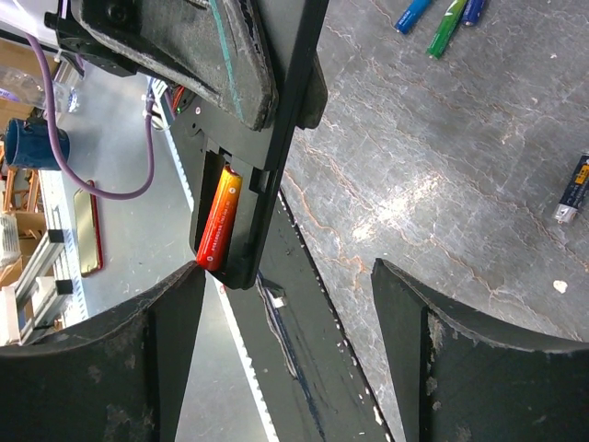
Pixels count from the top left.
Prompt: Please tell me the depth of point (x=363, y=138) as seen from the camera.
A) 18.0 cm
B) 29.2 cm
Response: B

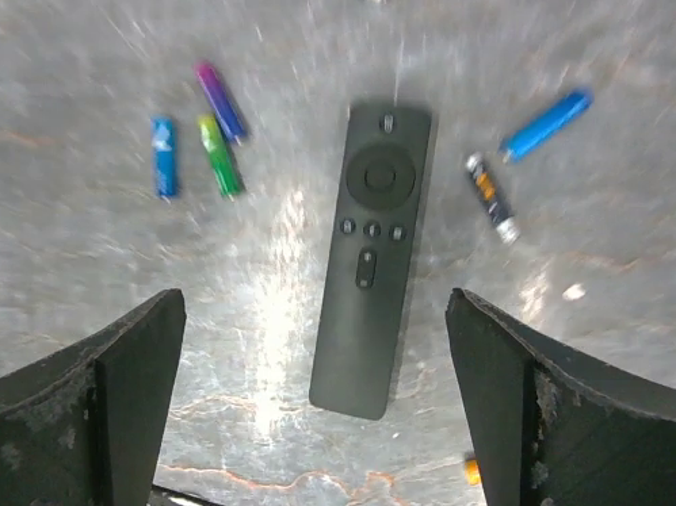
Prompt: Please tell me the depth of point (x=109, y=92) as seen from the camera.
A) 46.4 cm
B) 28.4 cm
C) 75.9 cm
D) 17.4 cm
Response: B

